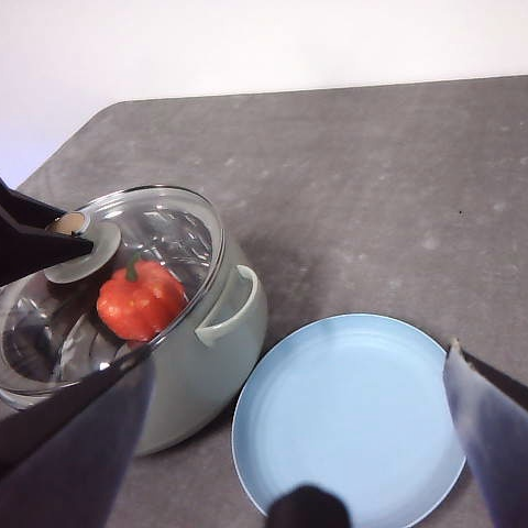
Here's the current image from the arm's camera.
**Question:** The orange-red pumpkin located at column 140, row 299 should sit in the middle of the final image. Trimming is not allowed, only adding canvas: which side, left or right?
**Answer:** Left.

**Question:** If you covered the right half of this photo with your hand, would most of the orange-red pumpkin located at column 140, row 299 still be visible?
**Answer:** Yes.

